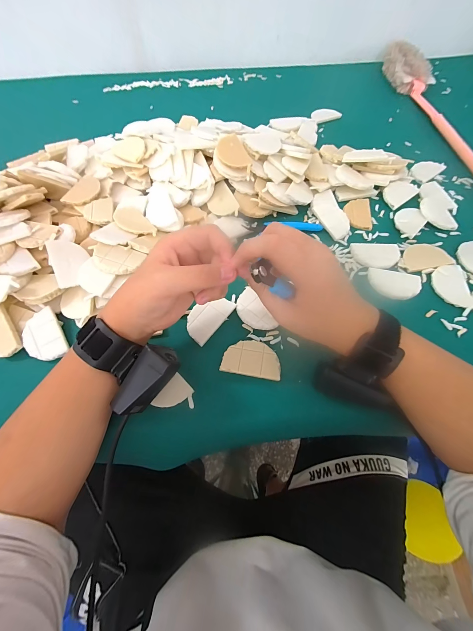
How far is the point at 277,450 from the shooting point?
2.947 ft

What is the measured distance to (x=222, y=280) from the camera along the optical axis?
204 millimetres

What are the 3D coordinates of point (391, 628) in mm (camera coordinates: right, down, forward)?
(116, 235, 182)

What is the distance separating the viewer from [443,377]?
215 mm

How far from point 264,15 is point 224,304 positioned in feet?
2.830

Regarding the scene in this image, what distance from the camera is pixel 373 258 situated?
1.155 ft

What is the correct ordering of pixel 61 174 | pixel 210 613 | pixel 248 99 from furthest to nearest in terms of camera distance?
pixel 248 99 → pixel 61 174 → pixel 210 613

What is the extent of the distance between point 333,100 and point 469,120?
30.0 centimetres

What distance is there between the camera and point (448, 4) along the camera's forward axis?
0.607 meters

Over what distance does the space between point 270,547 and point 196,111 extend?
0.835 metres

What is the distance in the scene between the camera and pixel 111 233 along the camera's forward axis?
33.5cm

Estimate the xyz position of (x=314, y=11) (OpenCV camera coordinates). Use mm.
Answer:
(206, -800, 640)

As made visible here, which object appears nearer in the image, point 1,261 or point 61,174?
point 1,261

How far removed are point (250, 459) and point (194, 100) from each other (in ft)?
3.621

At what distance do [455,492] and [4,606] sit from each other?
1.238 ft

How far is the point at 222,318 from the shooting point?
311 millimetres

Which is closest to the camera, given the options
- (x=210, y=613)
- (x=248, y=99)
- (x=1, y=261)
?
(x=210, y=613)

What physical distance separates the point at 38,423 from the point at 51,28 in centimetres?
97.7

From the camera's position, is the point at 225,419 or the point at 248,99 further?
the point at 248,99

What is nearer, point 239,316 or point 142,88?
point 239,316

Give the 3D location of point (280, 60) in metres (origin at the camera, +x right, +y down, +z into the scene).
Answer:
(0.128, -0.747, 0.711)

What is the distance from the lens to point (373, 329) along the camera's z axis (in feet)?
0.706

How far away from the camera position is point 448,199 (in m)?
0.413
